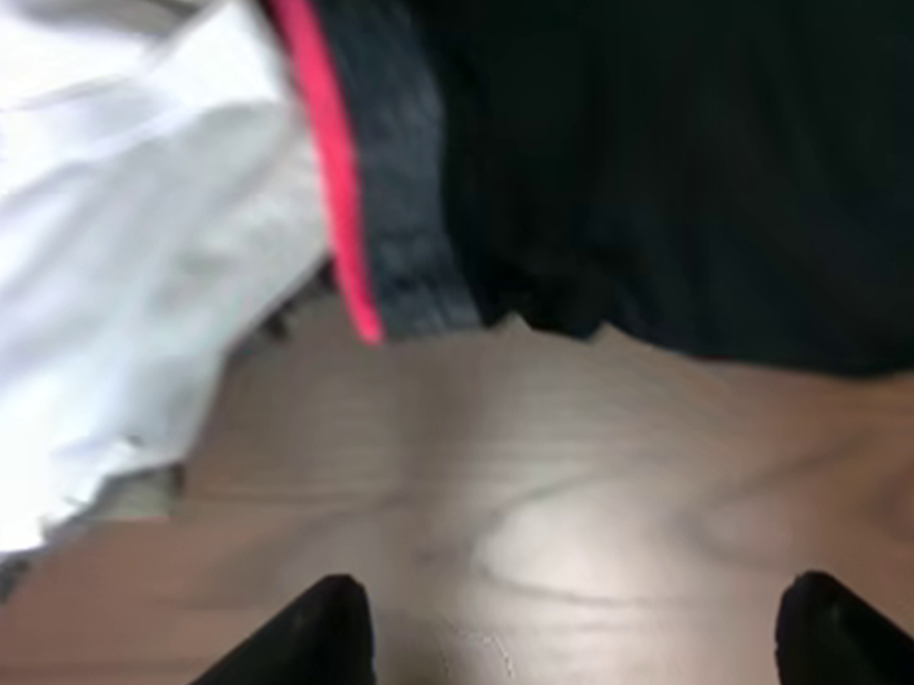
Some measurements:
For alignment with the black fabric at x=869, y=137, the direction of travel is right.
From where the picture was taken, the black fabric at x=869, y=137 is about 0.359 m away.
